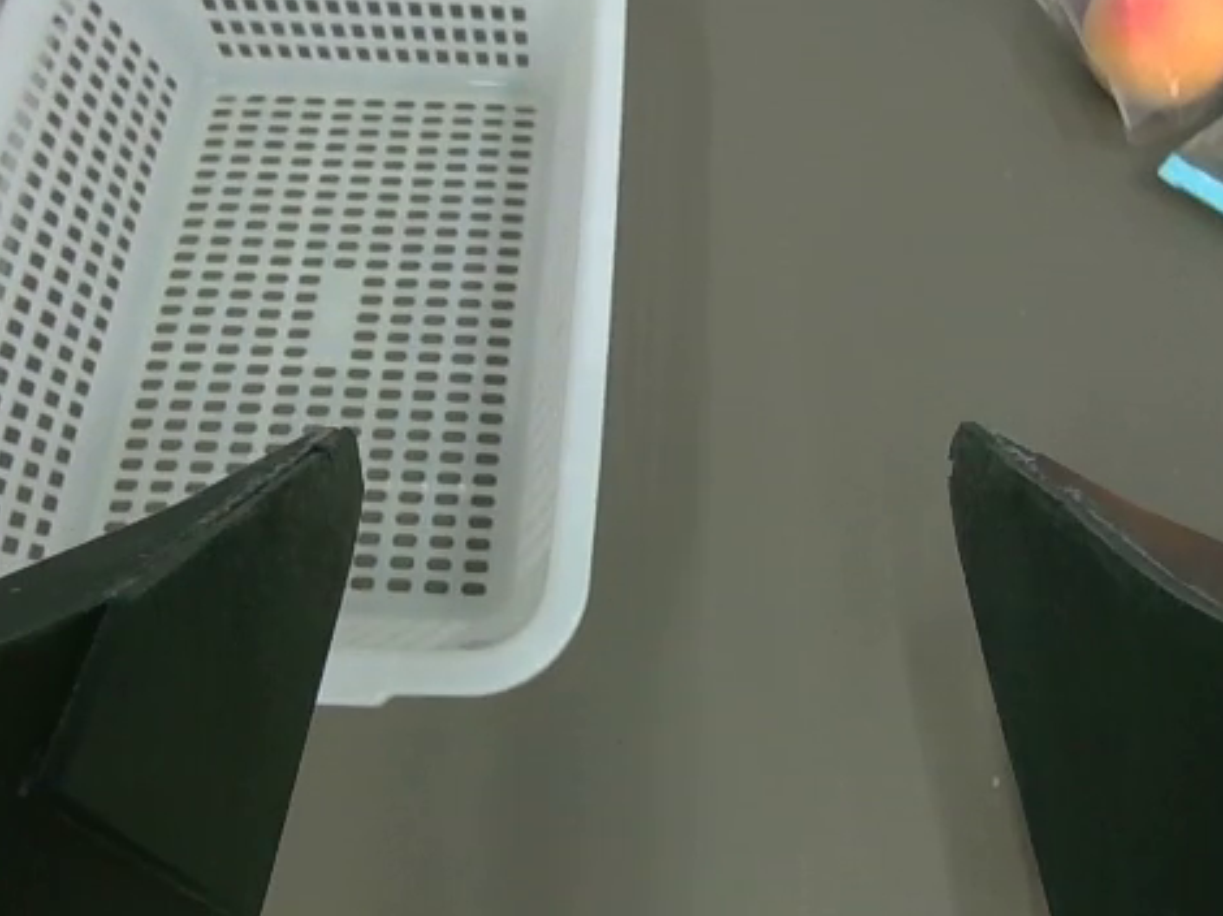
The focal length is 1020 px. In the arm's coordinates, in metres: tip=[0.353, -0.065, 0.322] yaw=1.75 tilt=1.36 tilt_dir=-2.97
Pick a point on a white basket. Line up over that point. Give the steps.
White basket: at (599, 214)
Going straight down, the gripper lands at: (639, 714)
Error right in the picture ≈ -0.017 m
Error up in the picture ≈ 0.165 m
Picture right, in the arm's axes = (cos(yaw), sin(yaw)) = (cos(1.75), sin(1.75)) = (-0.178, 0.984)
Picture up, in the arm's axes = (-sin(yaw), cos(yaw)) = (-0.984, -0.178)
Move = error right * picture right + error up * picture up = -0.017 * (-0.178, 0.984) + 0.165 * (-0.984, -0.178) = (-0.159, -0.046) m
New position = tip + move = (0.353, -0.065) + (-0.159, -0.046) = (0.194, -0.111) m
Distance to move = sqrt((-0.159)^2 + (-0.046)^2) = 0.166 m
Lined up to begin with (within 0.02 m)? 0.166 >= 0.02, so no
